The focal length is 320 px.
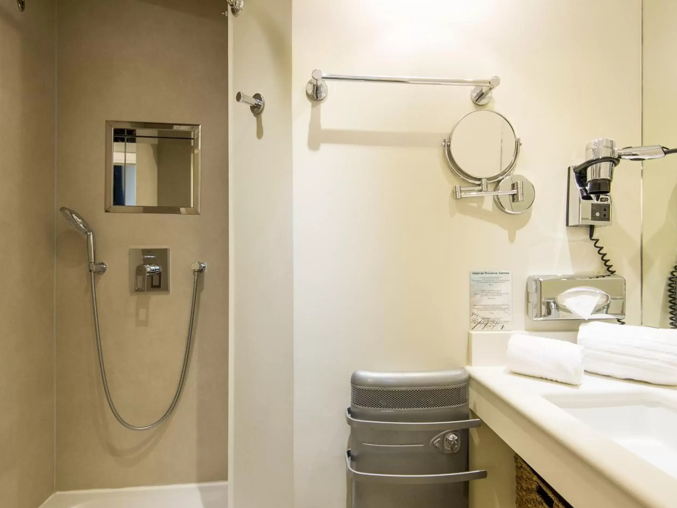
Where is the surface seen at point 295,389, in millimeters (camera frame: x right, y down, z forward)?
(-134, 424, 1006)

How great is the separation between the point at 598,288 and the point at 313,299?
0.91m

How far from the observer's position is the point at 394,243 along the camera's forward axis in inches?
40.7

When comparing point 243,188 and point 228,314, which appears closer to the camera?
point 243,188

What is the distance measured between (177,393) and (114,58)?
5.18ft

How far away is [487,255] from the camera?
1055mm

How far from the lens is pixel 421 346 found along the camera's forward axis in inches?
40.6

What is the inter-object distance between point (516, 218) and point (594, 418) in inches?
23.4

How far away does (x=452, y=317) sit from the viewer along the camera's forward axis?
1.04m

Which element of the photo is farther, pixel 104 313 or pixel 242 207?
pixel 104 313

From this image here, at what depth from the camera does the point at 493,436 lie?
1.01m

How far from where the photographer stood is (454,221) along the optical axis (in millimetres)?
1050

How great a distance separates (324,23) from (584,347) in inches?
49.1

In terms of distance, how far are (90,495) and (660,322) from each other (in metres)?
2.37

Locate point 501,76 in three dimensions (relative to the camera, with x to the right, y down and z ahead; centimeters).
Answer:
(53, -58, 107)

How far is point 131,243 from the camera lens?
153cm

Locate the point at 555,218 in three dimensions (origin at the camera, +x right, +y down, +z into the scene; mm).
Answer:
(721, -117, 1077)

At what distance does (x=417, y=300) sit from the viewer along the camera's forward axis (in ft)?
3.40

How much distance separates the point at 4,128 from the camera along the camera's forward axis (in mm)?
1222

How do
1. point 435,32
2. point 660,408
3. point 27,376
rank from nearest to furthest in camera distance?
point 660,408, point 435,32, point 27,376

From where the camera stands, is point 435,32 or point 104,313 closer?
point 435,32

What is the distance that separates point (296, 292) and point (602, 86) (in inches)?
48.3

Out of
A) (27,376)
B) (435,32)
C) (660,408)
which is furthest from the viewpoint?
(27,376)
